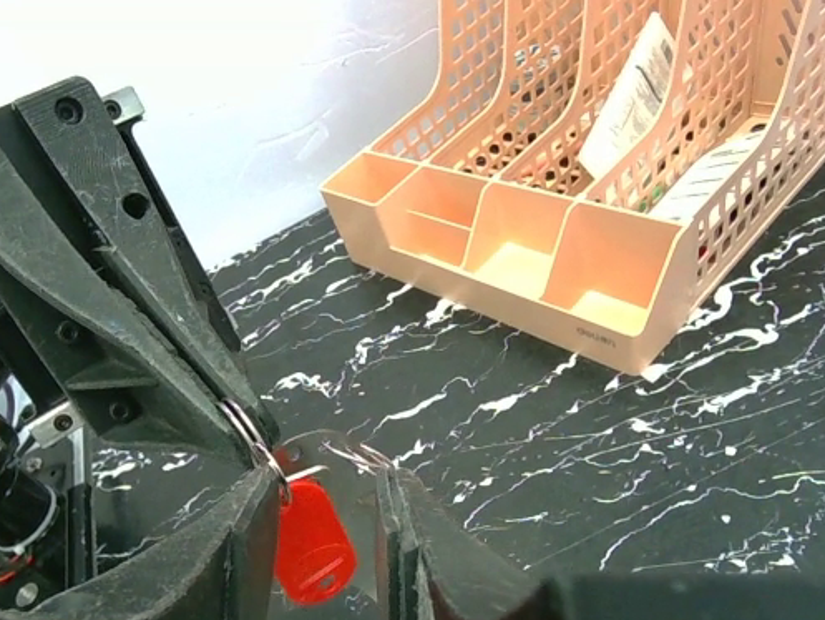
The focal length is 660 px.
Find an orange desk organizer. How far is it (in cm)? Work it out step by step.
Pixel: (472, 203)
Edges: (441, 59), (787, 201)
Span in the image = sqrt((787 - 441)^2 + (201 - 59)^2) = 374 px
Physical span ≈ 33.6 cm
Depth = focal length * physical span / span in the image = 660 * 33.6 / 374 = 59.3 cm
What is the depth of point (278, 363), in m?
0.609
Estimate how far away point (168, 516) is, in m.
0.533
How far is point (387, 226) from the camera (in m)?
0.573
